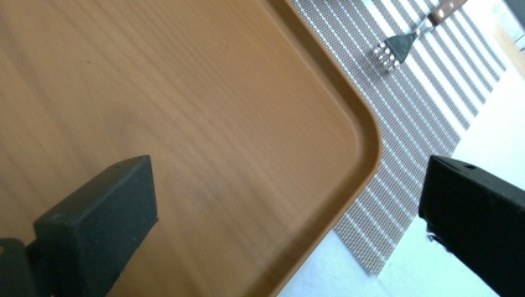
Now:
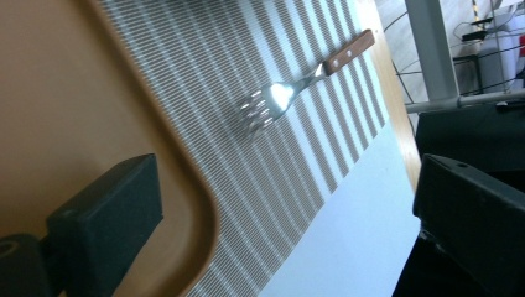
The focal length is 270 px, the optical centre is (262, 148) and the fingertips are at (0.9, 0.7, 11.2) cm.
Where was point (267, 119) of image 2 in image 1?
[394, 63]
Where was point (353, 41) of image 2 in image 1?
out of view
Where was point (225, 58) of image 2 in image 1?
[351, 23]
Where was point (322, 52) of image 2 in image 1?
[423, 10]
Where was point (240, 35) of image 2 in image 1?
[357, 6]
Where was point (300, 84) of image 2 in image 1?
[411, 37]
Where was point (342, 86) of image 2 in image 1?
[449, 35]
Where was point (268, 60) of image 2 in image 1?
[381, 21]
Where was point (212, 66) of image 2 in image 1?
[343, 29]
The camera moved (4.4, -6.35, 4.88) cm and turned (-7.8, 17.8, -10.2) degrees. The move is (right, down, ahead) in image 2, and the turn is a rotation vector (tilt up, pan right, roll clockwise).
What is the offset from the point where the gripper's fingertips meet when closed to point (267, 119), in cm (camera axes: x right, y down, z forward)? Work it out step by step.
In image 1: (394, 63)
Lens distortion: small
Corrected for the turn = (394, 63) rotated by (7.8, -17.8, 10.2) degrees = (320, 48)
Disparity in y = 48 − 119 = -71 px
Pixels from centre = 48 − 148 = -100 px
Depth = (focal length × move down − pixels from centre × move ahead) ÷ disparity = (270 × (-6.35) − (-100) × 4.88) ÷ (-71) = (-1714.5 − (-488)) ÷ (-71) = -1226.5 ÷ (-71) = 17.3 cm
Right of the camera = (x − centre x) × depth ÷ focal length = (267 − 262) × 17.3 ÷ 270 = 0.3 cm
Down from the camera = (y − centre y) × depth ÷ focal length = (119 − 148) × 17.3 ÷ 270 = -1.9 cm
Offset = (right, down, depth) − fingertips = (0.3, -1.9, 17.3) − (0.9, 0.7, 11.2) = (-0.6, -2.6, 6.1) cm
Between the fingers? no
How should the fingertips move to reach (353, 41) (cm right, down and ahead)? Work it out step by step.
In image 1: out of view, so can't triangulate
Estimated depth ≈ 24.4 cm
Right of the camera = (x − centre x) × depth ÷ focal length = (353 − 262) × 24.4 ÷ 270 = 8.2 cm
Down from the camera = (y − centre y) × depth ÷ focal length = (41 − 148) × 24.4 ÷ 270 = -9.7 cm
Offset = (right, down, depth) − fingertips = (8.2, -9.7, 24.4) − (0.9, 0.7, 11.2) = (7.3, -10.4, 13.2) cm
Between the fingers? no
